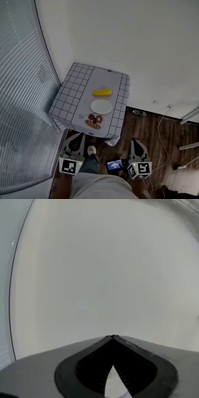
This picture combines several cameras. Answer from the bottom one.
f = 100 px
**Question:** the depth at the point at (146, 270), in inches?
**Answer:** 36.0 in

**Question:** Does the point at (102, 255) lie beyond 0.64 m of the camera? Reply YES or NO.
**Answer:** YES

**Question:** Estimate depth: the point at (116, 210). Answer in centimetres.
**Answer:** 95.8 cm

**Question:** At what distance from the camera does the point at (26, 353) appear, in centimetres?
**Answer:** 50.4 cm

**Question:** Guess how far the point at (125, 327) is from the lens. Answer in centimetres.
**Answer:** 81.7 cm

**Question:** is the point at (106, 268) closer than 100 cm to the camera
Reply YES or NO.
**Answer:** YES

